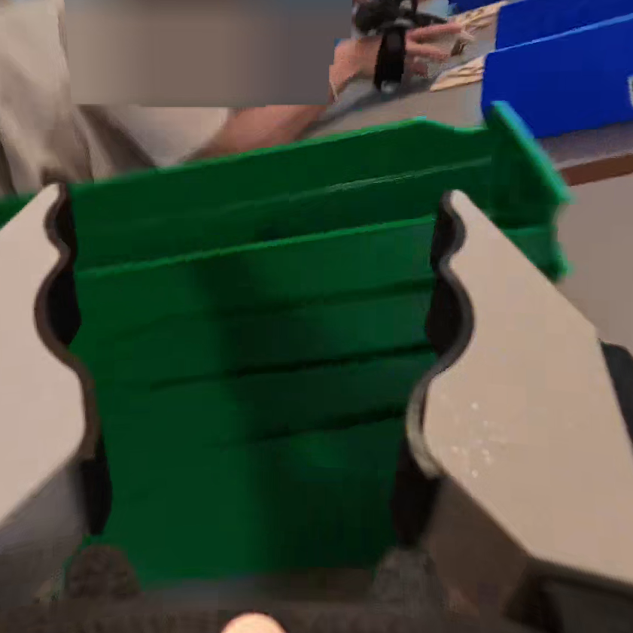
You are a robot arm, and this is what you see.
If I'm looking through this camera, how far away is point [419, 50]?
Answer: About 88.3 centimetres.
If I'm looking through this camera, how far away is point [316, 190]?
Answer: About 29.8 centimetres.
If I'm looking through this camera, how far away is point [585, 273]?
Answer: About 44.9 centimetres.
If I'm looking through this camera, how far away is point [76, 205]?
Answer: About 30.8 centimetres.
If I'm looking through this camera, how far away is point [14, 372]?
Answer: About 7.9 centimetres.
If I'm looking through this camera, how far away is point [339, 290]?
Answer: About 21.4 centimetres.
